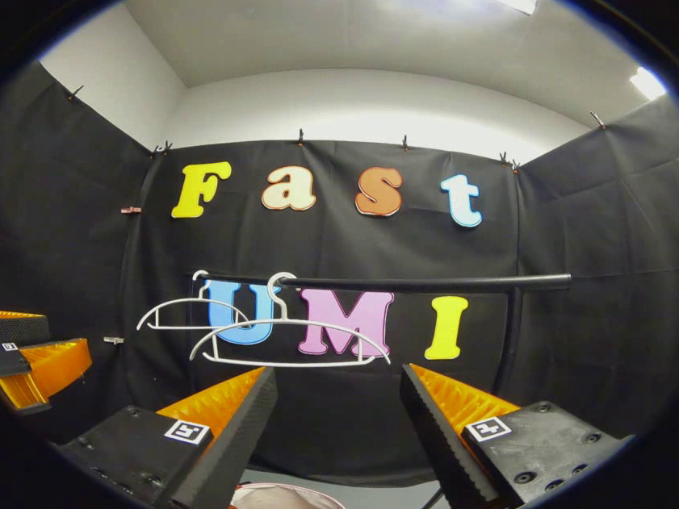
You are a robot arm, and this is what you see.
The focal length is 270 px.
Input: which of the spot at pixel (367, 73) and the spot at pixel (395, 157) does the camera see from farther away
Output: the spot at pixel (367, 73)
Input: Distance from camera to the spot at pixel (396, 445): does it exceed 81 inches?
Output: no
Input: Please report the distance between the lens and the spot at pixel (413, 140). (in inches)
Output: ~49.1 inches
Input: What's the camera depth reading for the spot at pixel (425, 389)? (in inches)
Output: ~4.3 inches
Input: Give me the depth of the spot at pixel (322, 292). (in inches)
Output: ~38.7 inches
